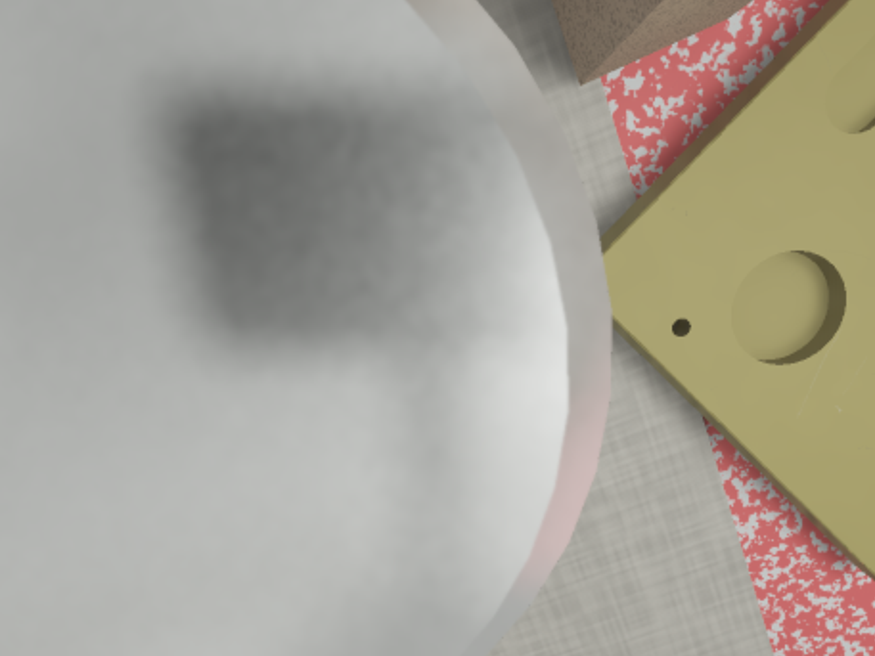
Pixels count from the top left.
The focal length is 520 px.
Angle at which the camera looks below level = 81°
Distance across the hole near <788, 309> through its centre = 3 cm
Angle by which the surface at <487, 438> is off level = 0°
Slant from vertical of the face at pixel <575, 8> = 0°
